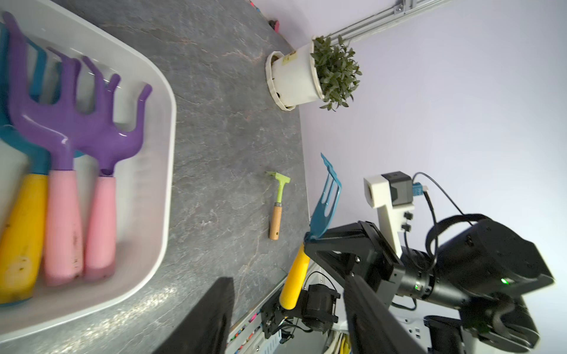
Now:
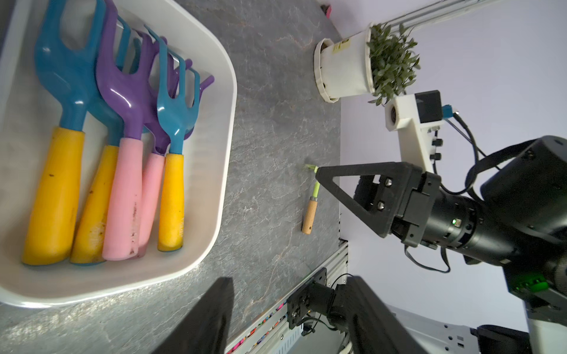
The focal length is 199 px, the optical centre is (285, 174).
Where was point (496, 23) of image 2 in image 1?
[421, 32]
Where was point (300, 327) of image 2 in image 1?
[277, 334]
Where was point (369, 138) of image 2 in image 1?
[329, 141]
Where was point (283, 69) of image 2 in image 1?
[233, 82]
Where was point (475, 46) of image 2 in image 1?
[407, 52]
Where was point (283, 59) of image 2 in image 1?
[232, 73]
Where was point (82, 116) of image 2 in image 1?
out of view
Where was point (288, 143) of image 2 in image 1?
[245, 153]
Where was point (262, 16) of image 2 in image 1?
[205, 34]
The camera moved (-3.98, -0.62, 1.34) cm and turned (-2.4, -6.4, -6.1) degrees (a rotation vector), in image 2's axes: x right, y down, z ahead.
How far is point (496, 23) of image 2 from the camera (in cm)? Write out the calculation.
Same point in image 1: (421, 32)
Lens distortion: small, but non-square pixels can throw off triangulation
Depth by eye ~ 54.8 cm
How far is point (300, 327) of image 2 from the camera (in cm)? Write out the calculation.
Same point in image 1: (277, 334)
Lens distortion: small, but non-square pixels can throw off triangulation
Depth by eye ~ 50.7 cm
